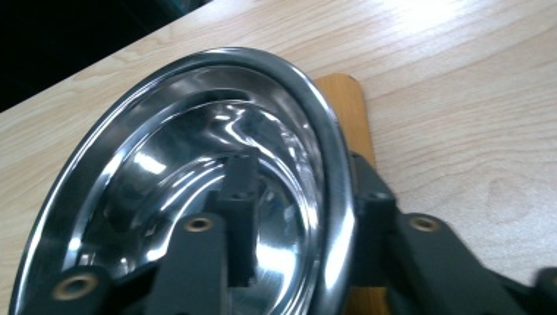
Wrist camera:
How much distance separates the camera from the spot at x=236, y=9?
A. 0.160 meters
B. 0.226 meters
B
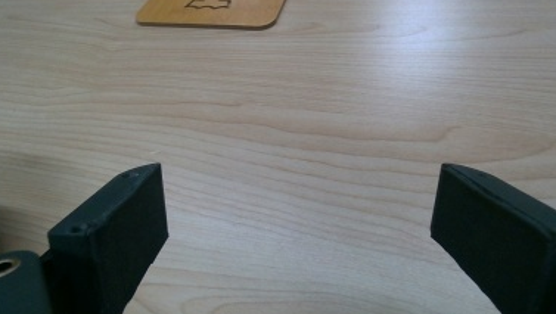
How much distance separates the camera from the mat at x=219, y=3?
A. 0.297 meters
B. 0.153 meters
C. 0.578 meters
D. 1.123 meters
A
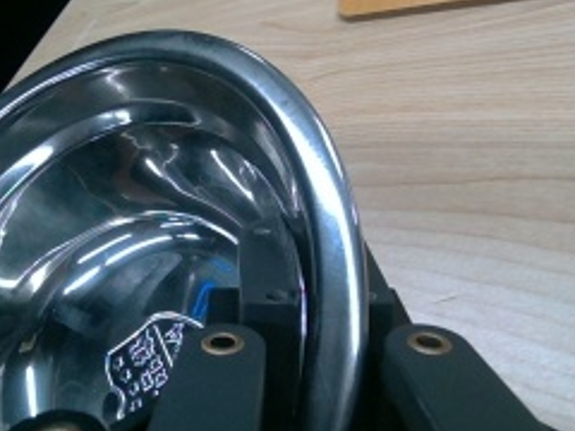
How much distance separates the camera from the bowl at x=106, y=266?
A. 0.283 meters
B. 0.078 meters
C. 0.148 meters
C
